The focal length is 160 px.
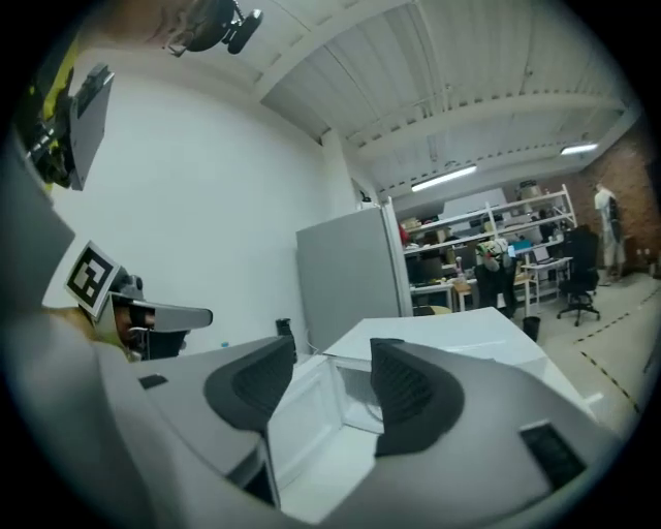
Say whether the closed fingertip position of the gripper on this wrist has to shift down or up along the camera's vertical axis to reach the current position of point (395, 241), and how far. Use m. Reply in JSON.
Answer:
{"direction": "up", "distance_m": 0.151}

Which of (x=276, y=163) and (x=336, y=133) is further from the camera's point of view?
(x=336, y=133)

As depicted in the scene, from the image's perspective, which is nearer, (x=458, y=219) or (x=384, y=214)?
(x=384, y=214)

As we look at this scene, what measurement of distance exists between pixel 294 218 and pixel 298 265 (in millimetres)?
336

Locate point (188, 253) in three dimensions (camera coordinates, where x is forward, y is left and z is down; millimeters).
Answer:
(510, 588, -42)

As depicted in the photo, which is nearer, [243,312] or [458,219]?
[243,312]

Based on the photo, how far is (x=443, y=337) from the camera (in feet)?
0.96

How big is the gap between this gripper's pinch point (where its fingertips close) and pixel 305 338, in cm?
92.2

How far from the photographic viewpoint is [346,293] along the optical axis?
75.5 centimetres

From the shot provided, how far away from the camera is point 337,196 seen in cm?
149.4

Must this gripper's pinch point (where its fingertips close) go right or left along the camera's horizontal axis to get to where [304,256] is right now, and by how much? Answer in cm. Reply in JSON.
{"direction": "left", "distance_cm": 14.5}

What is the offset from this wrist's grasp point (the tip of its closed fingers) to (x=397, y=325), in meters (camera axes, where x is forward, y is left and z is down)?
(0.327, -0.207, 0.136)

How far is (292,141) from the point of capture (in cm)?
119.4

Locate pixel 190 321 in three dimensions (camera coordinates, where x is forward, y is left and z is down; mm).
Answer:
(149, 176, 73)

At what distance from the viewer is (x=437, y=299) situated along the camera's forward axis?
273.8 cm

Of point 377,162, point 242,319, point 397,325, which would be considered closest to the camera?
point 397,325

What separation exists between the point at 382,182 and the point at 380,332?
335.3 cm

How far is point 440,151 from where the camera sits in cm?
200.5

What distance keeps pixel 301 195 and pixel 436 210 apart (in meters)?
4.10

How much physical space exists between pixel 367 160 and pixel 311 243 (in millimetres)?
1999

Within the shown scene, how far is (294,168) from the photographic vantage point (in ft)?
3.78

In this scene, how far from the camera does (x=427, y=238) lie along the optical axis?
3.17 metres

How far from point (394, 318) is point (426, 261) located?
2.61 metres

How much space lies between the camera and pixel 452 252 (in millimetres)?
2256

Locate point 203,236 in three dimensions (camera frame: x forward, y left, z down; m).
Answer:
(0.572, 0.562, -0.123)

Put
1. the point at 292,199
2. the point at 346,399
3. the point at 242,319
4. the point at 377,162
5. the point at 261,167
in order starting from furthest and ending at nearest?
the point at 377,162 > the point at 292,199 > the point at 261,167 > the point at 242,319 > the point at 346,399

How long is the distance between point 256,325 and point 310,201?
100.9 cm
